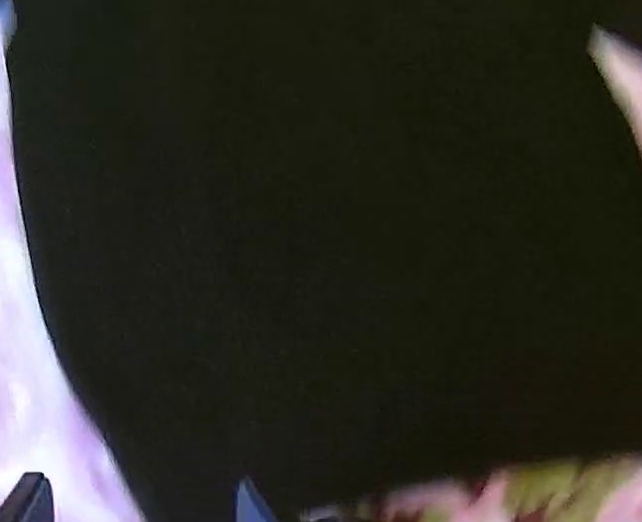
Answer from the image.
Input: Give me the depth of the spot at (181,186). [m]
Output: Estimated at 0.371 m.
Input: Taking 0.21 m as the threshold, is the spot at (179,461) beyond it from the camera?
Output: yes
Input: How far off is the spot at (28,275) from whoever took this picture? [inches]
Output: It's 13.3 in away.
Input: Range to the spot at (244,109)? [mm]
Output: 408 mm from the camera.
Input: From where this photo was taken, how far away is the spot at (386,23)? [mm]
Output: About 476 mm.
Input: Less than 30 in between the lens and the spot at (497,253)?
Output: yes
